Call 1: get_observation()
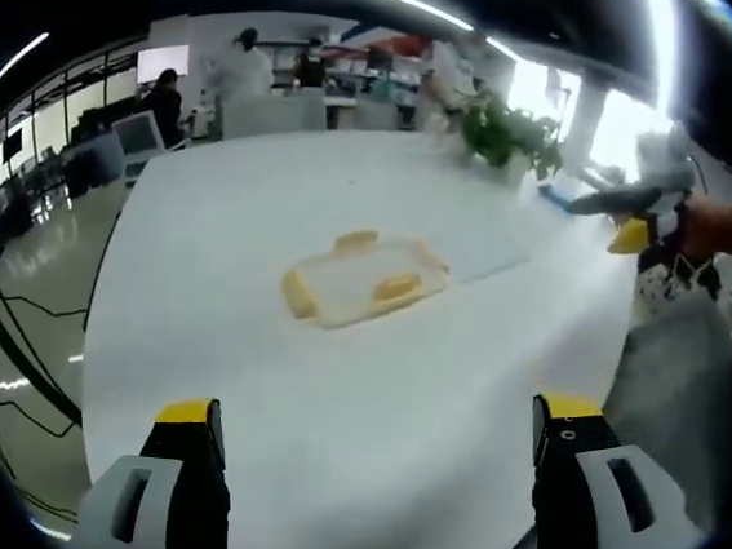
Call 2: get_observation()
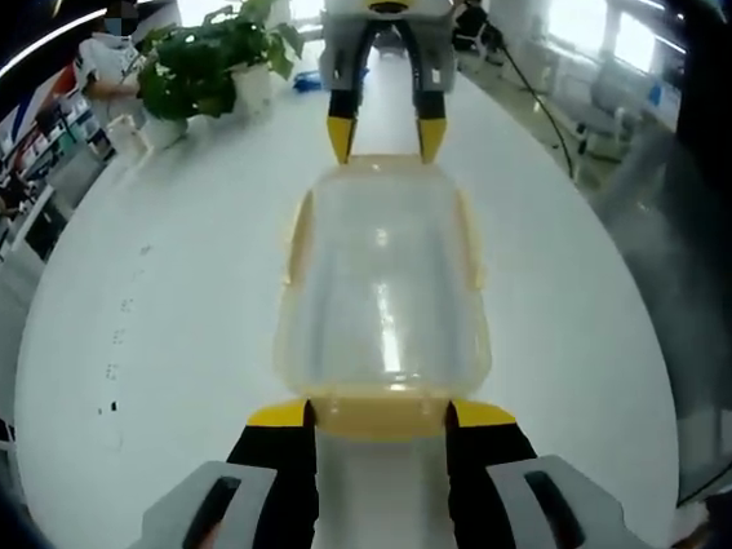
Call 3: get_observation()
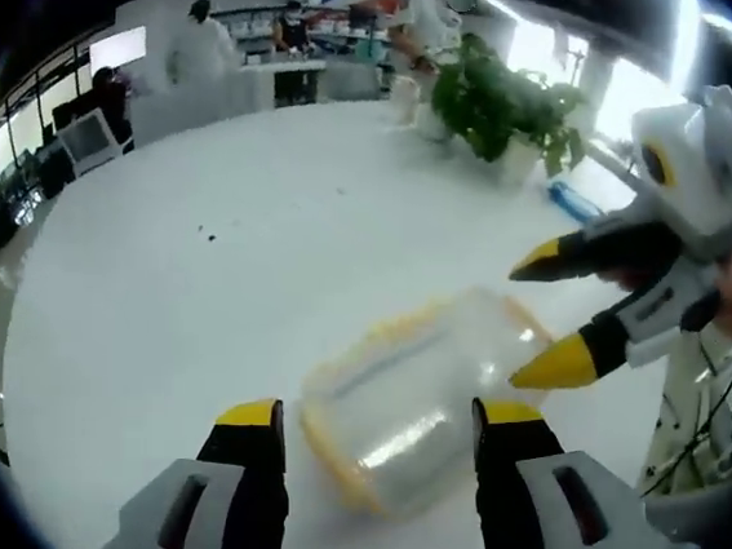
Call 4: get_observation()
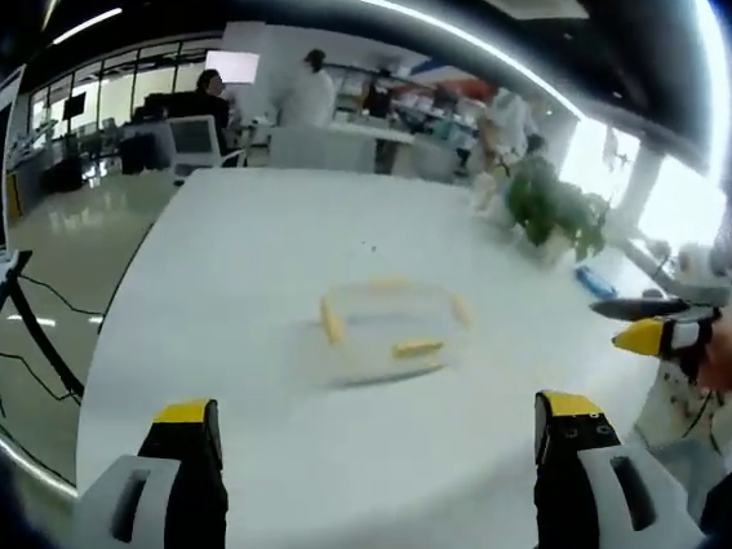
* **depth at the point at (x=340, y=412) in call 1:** 19.9 cm
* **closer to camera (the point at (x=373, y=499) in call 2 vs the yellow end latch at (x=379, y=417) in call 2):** the yellow end latch at (x=379, y=417) in call 2
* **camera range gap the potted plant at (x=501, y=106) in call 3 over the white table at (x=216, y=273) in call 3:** 11.1 cm
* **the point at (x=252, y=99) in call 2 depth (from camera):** 41.4 cm
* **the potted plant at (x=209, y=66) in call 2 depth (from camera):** 31.6 cm
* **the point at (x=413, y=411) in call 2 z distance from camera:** 10.9 cm
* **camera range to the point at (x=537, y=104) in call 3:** 36.5 cm
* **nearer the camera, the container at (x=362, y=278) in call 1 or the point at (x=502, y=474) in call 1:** the point at (x=502, y=474) in call 1
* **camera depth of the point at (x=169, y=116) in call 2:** 37.8 cm
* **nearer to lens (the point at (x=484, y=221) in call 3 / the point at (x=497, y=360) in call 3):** the point at (x=497, y=360) in call 3
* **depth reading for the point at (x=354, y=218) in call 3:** 36.6 cm
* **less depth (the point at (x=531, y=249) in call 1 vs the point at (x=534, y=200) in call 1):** the point at (x=531, y=249) in call 1
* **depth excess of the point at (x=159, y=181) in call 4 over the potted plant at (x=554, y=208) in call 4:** 179.9 cm
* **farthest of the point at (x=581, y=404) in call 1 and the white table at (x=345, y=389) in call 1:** the white table at (x=345, y=389) in call 1
